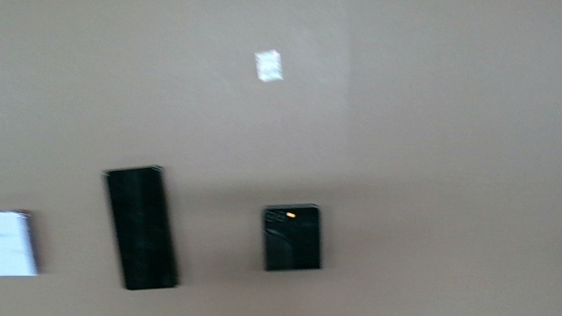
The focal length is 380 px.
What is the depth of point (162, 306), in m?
0.515
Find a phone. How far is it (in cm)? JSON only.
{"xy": [135, 188], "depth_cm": 46.8}
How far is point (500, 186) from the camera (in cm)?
46.3
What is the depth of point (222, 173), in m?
0.467
